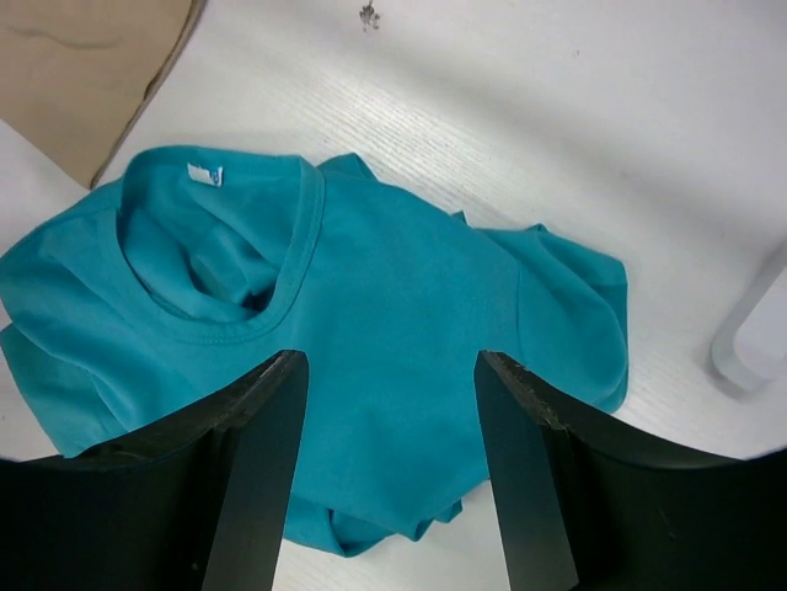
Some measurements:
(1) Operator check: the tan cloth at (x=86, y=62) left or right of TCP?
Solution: left
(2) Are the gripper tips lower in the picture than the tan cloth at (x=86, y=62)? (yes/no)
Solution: yes
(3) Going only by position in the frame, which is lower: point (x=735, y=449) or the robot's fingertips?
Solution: point (x=735, y=449)
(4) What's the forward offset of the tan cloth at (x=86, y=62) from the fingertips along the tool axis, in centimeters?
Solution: 28.5 cm
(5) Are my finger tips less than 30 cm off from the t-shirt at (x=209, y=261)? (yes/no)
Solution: yes
